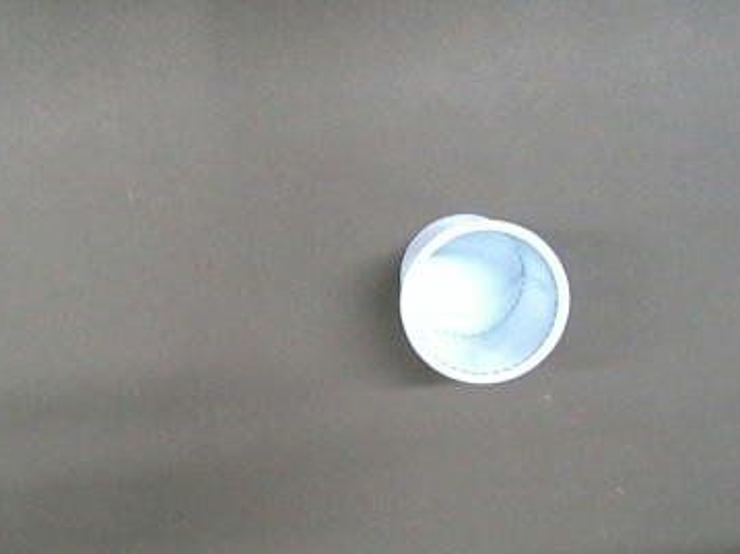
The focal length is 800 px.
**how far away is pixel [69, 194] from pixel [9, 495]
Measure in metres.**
0.222 metres

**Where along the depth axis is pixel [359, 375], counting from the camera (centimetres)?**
Maybe 54.1 centimetres.

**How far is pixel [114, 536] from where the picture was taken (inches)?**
Depth: 21.8 inches.

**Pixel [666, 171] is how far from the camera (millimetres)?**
The depth is 527 millimetres.

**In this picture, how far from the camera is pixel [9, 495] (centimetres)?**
The depth is 54.8 centimetres.

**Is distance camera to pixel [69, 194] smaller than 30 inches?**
Yes

